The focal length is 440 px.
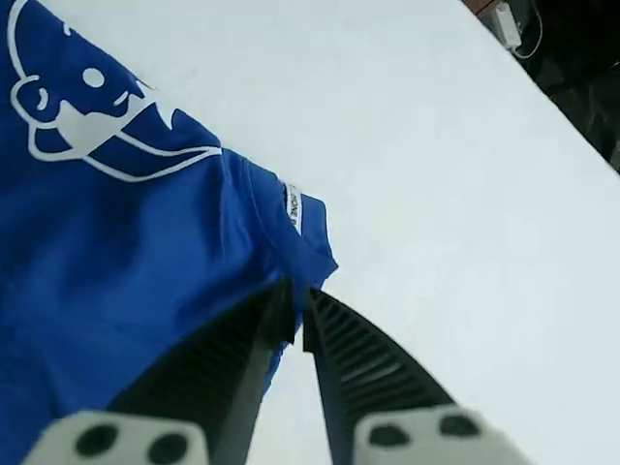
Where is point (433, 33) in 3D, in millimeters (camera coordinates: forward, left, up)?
(366, -96, 166)

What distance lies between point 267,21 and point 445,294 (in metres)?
0.225

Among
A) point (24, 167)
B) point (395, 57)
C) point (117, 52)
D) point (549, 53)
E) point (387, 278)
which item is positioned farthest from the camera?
point (549, 53)

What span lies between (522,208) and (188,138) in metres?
0.274

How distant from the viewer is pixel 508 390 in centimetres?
31.7

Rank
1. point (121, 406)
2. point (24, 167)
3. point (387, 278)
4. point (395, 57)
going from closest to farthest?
point (121, 406) → point (24, 167) → point (387, 278) → point (395, 57)

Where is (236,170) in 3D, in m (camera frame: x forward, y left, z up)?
(0.241, 0.045, 0.035)

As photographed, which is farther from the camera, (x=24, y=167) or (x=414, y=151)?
(x=414, y=151)

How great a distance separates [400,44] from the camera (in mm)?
347

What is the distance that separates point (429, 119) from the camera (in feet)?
1.125

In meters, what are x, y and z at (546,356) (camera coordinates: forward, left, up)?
(0.340, -0.177, -0.096)

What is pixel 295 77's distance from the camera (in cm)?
29.8

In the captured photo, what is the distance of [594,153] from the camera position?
42.6 centimetres

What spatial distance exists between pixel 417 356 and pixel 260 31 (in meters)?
0.240

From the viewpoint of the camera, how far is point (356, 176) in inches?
11.85

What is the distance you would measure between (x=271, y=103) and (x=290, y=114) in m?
0.014

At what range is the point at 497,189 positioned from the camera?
358mm

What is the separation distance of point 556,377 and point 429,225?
158 mm

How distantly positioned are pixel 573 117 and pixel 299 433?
5.714 feet

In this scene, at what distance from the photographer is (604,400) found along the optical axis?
0.356 meters

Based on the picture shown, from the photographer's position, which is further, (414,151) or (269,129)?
(414,151)

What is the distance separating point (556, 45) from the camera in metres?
1.665

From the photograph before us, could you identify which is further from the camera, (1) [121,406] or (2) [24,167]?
(2) [24,167]
